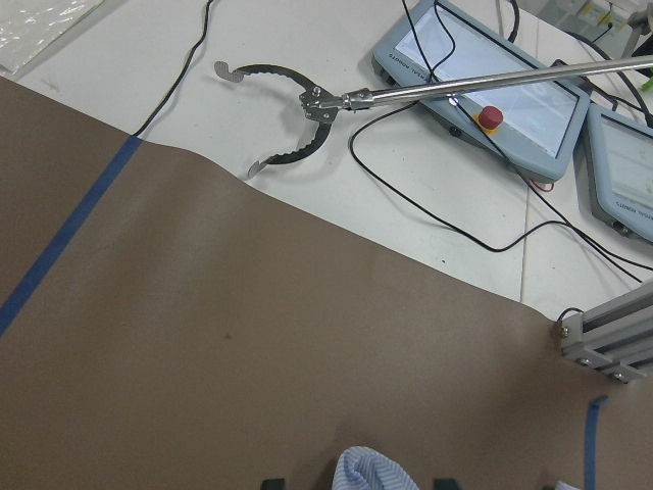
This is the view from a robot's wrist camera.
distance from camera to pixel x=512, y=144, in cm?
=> Around 62.0 cm.
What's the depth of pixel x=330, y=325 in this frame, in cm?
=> 33.0 cm from the camera.
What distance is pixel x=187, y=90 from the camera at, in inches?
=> It's roughly 20.9 in from the lens.
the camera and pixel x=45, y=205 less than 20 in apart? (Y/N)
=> Y.
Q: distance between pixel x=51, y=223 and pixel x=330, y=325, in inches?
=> approx 7.6 in
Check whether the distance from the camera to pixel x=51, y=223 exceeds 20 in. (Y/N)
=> N.
